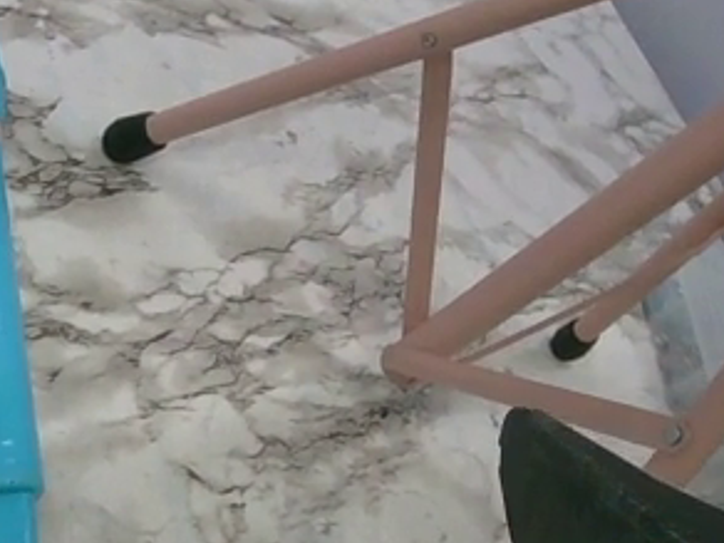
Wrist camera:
pixel (668, 147) depth (mm)	338
pixel (316, 3) depth value (mm)	596
deeper object, pixel (385, 150) vs pixel (616, 169)	pixel (616, 169)
farther object (pixel (442, 407) | pixel (502, 50))	pixel (502, 50)
camera-to-pixel (392, 385) distance (mm)	453
